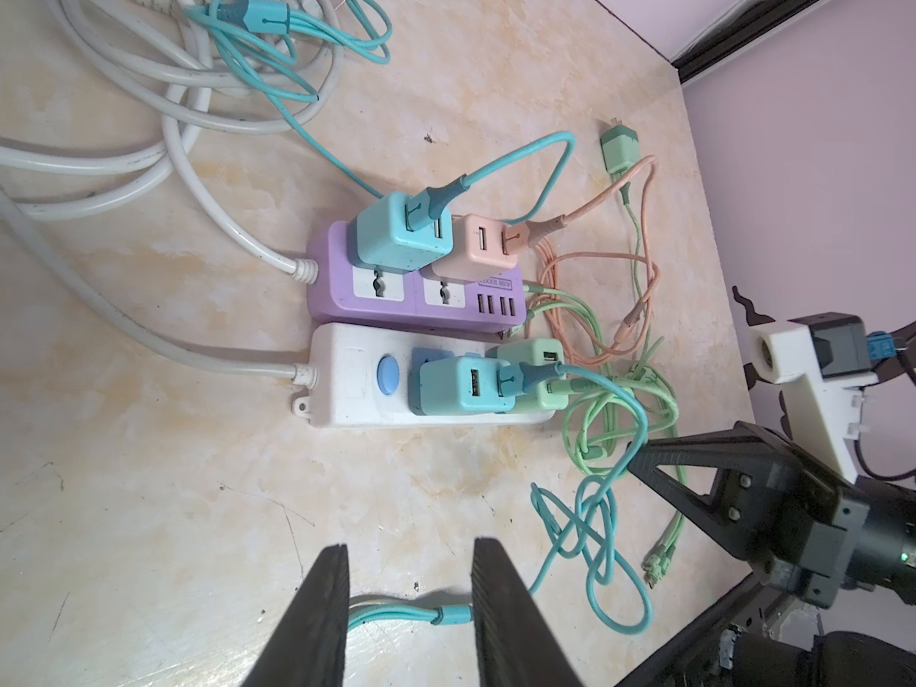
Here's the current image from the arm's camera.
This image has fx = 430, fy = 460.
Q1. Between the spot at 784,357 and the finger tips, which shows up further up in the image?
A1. In the image, the spot at 784,357 appears further up.

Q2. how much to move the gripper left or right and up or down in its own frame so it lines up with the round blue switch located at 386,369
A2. In gripper coordinates, pointing the fingers straight at the round blue switch located at 386,369 calls for a shift of 1.0 centimetres to the left and 4.1 centimetres down.

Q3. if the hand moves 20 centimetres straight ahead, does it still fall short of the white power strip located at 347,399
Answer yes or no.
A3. no

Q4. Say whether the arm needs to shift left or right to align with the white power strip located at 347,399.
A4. Hmm, left.

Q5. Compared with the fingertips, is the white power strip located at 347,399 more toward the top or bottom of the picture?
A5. The white power strip located at 347,399 is nearer the top of the picture than the fingertips.

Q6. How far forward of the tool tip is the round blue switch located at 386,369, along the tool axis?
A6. Looks like 14.1 centimetres.

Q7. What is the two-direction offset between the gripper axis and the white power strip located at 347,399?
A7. It's 2.9 centimetres to the left and 4.6 centimetres down in the gripper's frame.

